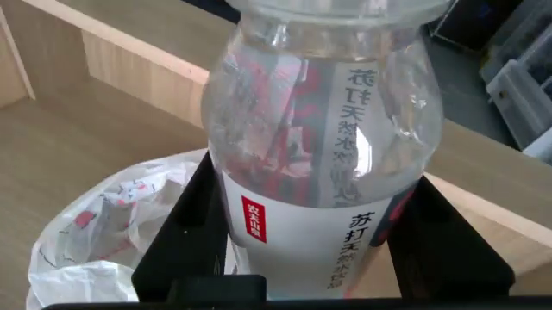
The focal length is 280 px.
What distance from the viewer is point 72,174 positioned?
1.622 ft

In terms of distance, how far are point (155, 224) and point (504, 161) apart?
51.9 centimetres

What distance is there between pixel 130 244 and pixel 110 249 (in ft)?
0.086

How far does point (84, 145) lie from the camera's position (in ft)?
1.769

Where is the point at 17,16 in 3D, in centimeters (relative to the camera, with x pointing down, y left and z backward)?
(-24.2, 44.7, -49.0)

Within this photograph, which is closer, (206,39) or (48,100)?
(206,39)

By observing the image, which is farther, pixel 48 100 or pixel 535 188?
pixel 48 100

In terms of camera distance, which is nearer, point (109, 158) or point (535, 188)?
point (535, 188)

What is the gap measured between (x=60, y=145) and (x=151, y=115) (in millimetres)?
179

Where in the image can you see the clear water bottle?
(323, 155)

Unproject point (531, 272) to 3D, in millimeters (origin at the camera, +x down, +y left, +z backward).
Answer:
(236, -517, -543)

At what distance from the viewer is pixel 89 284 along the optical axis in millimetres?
320

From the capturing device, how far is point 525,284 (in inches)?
21.78

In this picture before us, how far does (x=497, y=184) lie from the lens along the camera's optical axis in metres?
0.366

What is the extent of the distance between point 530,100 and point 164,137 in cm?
279.2

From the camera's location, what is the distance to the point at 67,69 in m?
0.616

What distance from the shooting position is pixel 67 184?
0.480 metres

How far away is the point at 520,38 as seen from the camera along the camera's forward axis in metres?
2.970
